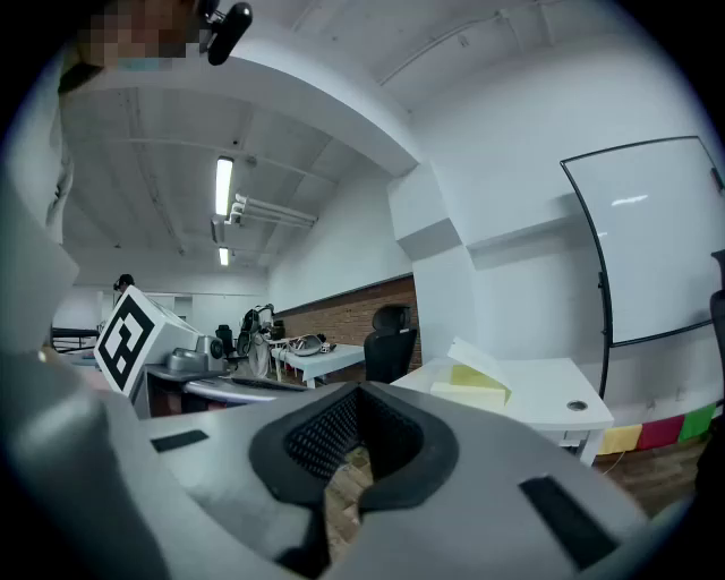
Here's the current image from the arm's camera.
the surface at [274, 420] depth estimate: 0.06 m
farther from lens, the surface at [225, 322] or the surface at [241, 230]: The surface at [225, 322]
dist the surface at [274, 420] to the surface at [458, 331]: 1.11 m
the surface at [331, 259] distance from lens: 2.18 m
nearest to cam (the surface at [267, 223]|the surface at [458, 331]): The surface at [458, 331]
